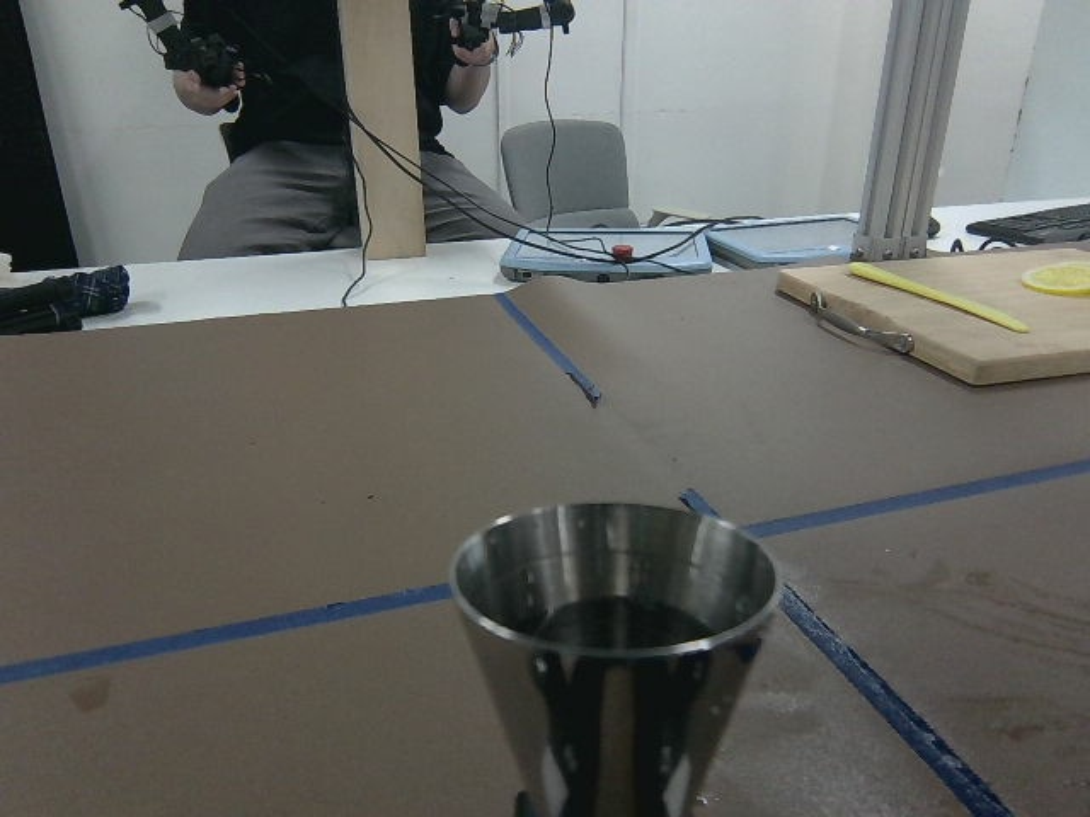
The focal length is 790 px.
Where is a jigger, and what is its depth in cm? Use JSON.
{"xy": [615, 620], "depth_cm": 15.0}
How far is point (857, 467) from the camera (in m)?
0.403
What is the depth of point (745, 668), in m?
0.127
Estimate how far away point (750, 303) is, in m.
0.659
